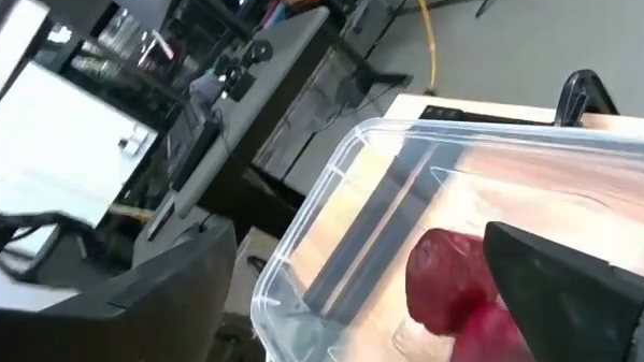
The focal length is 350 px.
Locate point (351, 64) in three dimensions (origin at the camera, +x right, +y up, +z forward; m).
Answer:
(0.229, 0.908, 2.713)

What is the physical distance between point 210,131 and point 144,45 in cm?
275.0

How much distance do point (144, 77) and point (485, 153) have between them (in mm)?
3276

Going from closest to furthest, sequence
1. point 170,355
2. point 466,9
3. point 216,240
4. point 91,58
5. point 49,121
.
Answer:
point 170,355, point 216,240, point 466,9, point 49,121, point 91,58

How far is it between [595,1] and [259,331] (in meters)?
1.899

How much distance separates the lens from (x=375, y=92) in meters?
2.366

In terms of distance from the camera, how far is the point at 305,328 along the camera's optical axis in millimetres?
276

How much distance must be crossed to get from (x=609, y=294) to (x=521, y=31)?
2001 mm

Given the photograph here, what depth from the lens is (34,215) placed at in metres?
0.458

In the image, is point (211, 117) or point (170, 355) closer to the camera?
point (170, 355)

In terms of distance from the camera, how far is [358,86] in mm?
2536

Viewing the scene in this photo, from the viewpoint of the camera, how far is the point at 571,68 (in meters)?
1.340

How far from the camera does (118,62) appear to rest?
9.306 ft

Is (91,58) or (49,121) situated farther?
(91,58)

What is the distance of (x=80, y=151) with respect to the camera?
2.494m

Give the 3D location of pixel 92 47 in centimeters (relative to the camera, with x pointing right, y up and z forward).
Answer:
(-178.5, 104.0, 274.6)

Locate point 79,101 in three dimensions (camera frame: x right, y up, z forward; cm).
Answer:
(-167.0, 54.8, 242.9)

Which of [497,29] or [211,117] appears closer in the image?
[211,117]

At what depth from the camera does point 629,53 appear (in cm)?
119.5

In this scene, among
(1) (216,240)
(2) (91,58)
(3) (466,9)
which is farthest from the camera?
(2) (91,58)

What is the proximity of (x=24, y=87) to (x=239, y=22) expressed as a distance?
2128 mm

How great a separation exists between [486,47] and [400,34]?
0.947 m

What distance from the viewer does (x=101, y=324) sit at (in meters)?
0.054
